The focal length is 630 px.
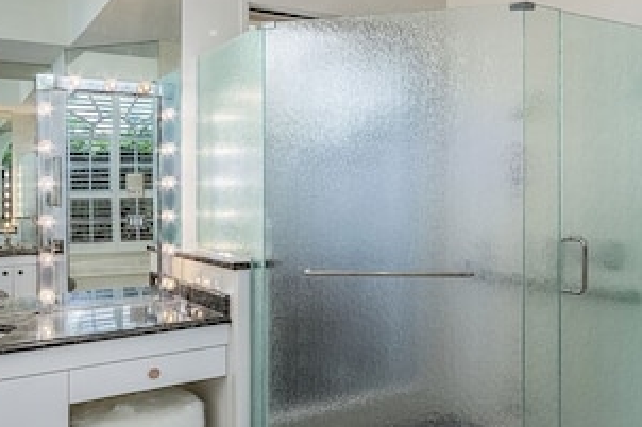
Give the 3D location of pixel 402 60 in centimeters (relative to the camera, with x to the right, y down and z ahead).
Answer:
(31, -57, 237)

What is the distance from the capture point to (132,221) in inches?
113

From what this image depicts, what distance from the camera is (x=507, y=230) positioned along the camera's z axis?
7.47 ft

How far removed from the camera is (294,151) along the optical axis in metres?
2.46

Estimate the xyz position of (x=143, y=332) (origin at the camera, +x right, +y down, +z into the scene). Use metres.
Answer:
(-0.65, 0.44, 2.35)

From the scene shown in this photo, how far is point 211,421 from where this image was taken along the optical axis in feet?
8.69

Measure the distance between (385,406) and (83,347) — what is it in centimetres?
112

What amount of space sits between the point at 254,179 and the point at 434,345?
954 millimetres

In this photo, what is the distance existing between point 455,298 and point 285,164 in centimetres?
82

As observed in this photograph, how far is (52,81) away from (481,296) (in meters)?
1.91

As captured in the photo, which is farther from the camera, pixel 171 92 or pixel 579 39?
pixel 171 92

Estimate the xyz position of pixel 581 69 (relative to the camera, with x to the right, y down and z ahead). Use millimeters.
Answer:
(997, -552, 2394)

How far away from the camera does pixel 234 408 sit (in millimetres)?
2462

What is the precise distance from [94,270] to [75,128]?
0.61 m

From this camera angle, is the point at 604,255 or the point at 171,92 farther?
the point at 171,92

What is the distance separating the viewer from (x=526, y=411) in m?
2.24

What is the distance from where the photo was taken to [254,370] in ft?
8.20

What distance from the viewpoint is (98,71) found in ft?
9.00

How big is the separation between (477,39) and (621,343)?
1343 mm

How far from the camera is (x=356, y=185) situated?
7.94 feet

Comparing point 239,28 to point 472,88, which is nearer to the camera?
point 472,88
